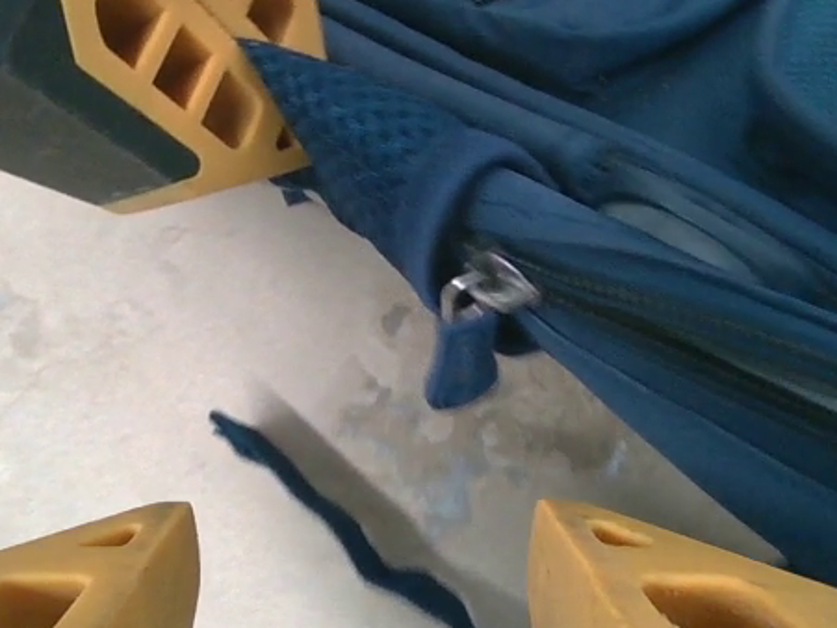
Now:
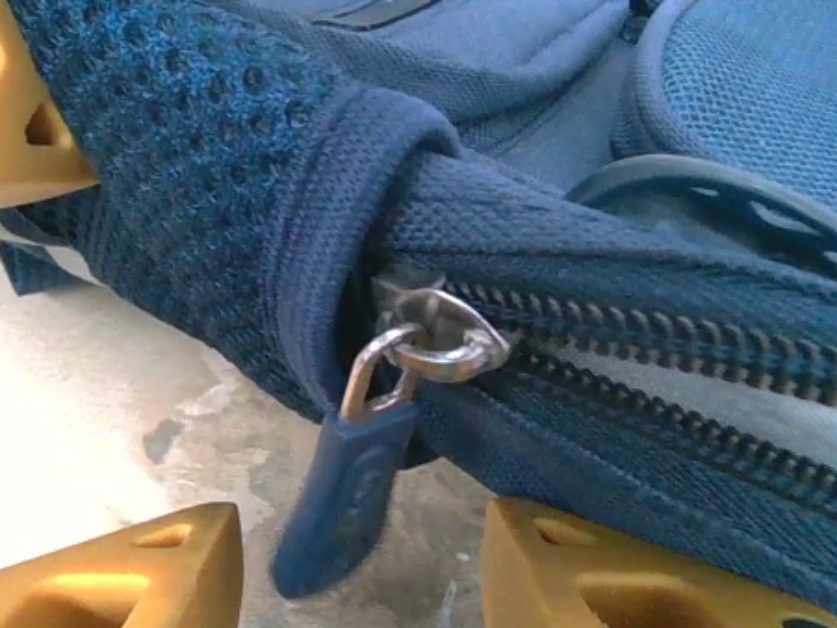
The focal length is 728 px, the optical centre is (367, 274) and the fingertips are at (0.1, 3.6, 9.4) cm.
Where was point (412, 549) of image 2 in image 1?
[591, 412]
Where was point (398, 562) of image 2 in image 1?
[578, 421]
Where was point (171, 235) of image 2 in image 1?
[350, 209]
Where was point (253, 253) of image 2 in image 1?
[389, 230]
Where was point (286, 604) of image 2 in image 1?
[484, 442]
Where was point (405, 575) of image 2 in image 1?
[583, 431]
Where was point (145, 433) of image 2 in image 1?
[383, 314]
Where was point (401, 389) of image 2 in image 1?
[477, 307]
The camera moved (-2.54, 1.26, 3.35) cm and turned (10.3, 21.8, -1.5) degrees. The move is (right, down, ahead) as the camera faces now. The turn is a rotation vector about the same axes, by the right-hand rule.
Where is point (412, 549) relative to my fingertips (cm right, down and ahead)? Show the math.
In image 1: (591, 412)
Lens distortion: small
Corrected for the turn = (591, 412) rotated by (-10.3, -21.8, 1.5) degrees = (305, 549)
Parallax in x = 305 − 412 = -107 px
Pixels from centre = 305 − 367 = -62 px
Depth = (focal length × move right − pixels from centre × move ahead) ÷ parallax = (728 × (-2.54) − (-62) × 3.35) ÷ (-107) = (-1849.12 − (-207.7)) ÷ (-107) = -1641.42 ÷ (-107) = 15.3 cm
Right of the camera = (x − centre x) × depth ÷ focal length = (412 − 367) × 15.3 ÷ 728 = 0.9 cm
Down from the camera = (y − centre y) × depth ÷ focal length = (549 − 274) × 15.3 ÷ 728 = 5.8 cm
Offset = (right, down, depth) − fingertips = (0.9, 5.8, 15.3) − (0.1, 3.6, 9.4) = (0.8, 2.2, 5.9) cm
Between the fingers? no
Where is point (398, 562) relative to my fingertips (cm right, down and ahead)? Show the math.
In image 1: (578, 421)
Lens distortion: small
Corrected for the turn = (578, 421) rotated by (-10.3, -21.8, 1.5) degrees = (292, 559)
Parallax in x = 292 − 398 = -106 px
Pixels from centre = 292 − 367 = -75 px
Depth = (focal length × move right − pixels from centre × move ahead) ÷ parallax = (728 × (-2.54) − (-75) × 3.35) ÷ (-106) = (-1849.12 − (-251.25)) ÷ (-106) = -1597.87 ÷ (-106) = 15.1 cm
Right of the camera = (x − centre x) × depth ÷ focal length = (398 − 367) × 15.1 ÷ 728 = 0.6 cm
Down from the camera = (y − centre y) × depth ÷ focal length = (562 − 274) × 15.1 ÷ 728 = 6.0 cm
Offset = (right, down, depth) − fingertips = (0.6, 6.0, 15.1) − (0.1, 3.6, 9.4) = (0.5, 2.4, 5.7) cm
Between the fingers? no
